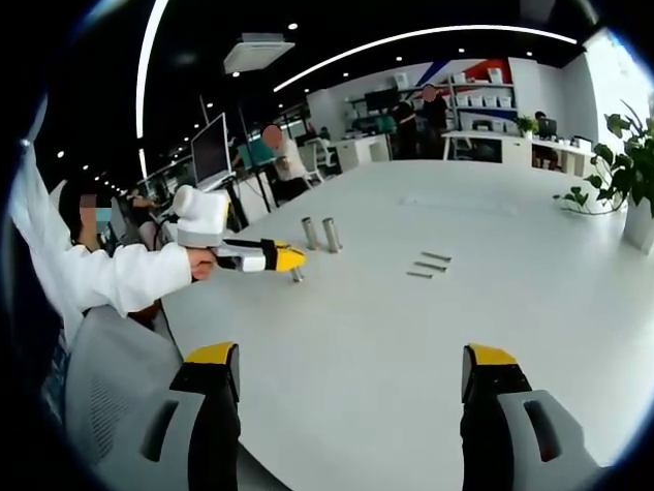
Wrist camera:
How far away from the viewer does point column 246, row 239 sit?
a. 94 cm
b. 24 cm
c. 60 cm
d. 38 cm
c.
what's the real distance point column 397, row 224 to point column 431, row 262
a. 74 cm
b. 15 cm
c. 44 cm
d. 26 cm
b.
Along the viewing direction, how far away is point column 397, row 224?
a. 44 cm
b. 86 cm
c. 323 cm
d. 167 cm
a.
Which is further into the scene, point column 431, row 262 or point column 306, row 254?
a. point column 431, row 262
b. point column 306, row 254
b.
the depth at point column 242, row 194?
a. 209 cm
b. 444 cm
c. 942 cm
a.
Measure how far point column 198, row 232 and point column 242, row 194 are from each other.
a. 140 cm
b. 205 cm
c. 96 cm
b.
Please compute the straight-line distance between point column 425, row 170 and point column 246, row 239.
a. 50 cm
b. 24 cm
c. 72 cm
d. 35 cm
c.
